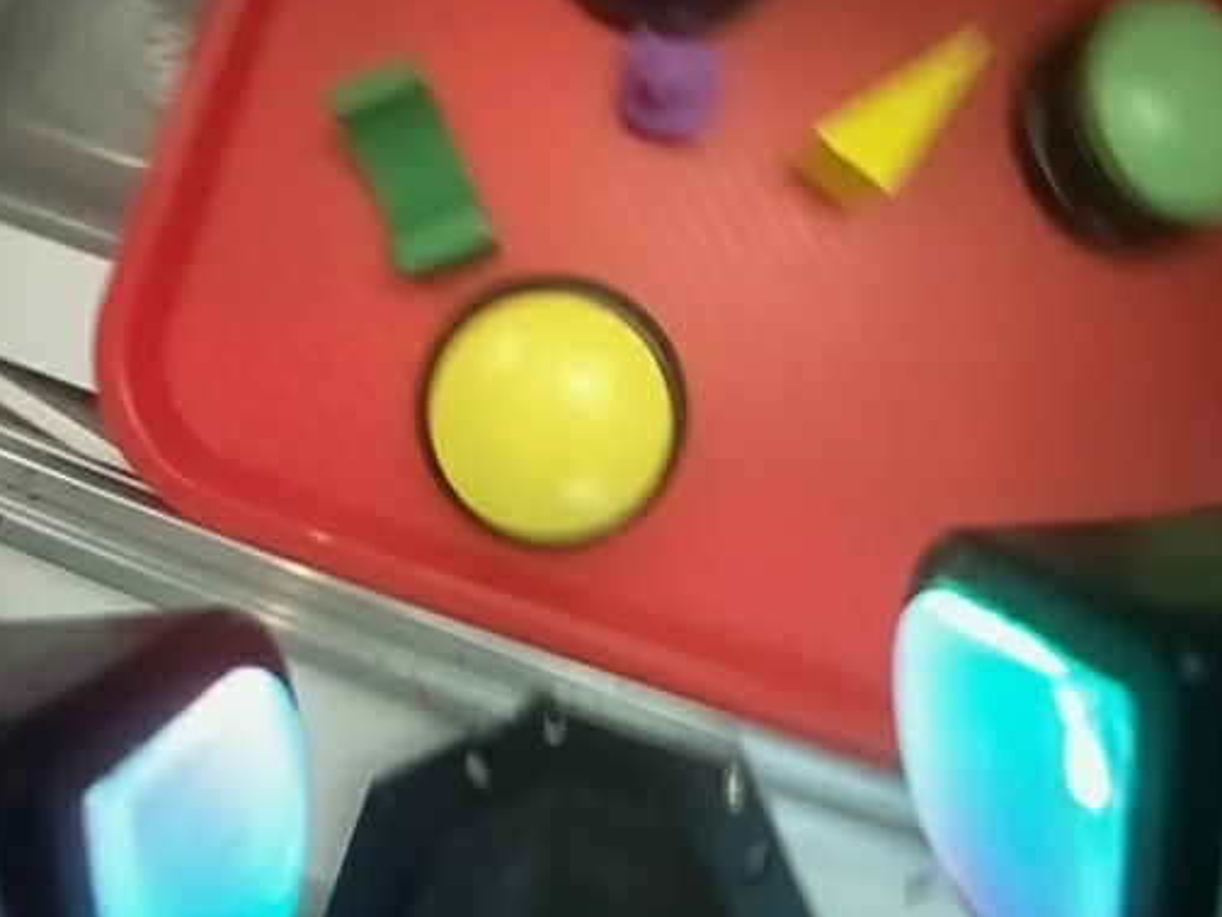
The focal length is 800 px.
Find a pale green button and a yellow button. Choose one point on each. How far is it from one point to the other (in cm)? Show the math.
Pale green button: pixel (1177, 100), depth ≈ 23.8 cm
Yellow button: pixel (554, 386), depth ≈ 23.0 cm
Difference across the image ≈ 21.3 cm
Depth difference = 23.8 - 23.0 = 0.8 cm
Straight-line distance = √(difference across the image² + depth difference²) = √(21.3² + 0.8²) = 21.3 cm
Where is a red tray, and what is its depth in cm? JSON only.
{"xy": [915, 367], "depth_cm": 26.7}
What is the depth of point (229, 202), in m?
0.261
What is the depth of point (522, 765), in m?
0.243
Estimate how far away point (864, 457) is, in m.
0.266
